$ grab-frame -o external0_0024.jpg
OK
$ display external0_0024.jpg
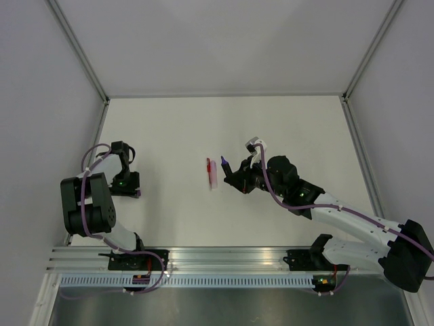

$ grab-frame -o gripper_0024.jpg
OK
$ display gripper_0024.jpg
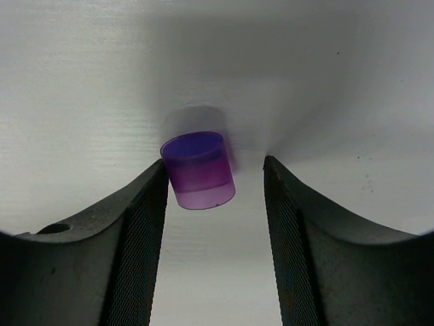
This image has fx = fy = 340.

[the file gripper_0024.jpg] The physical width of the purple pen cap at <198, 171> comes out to 1.0in.
